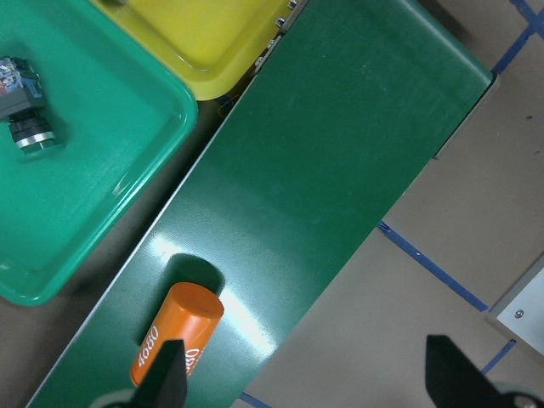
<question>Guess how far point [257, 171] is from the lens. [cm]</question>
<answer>30.5 cm</answer>
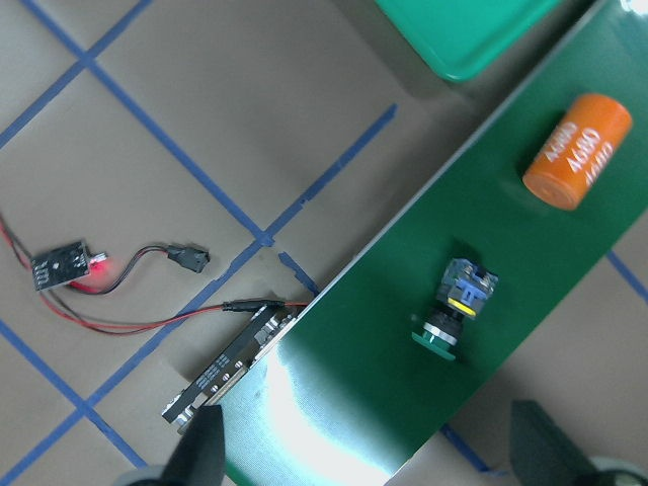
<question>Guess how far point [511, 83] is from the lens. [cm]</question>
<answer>46.9 cm</answer>
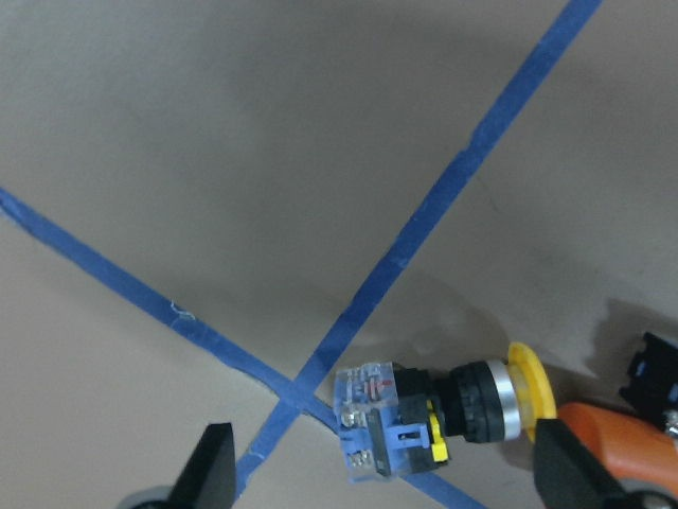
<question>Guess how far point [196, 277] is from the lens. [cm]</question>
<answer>20.0 cm</answer>
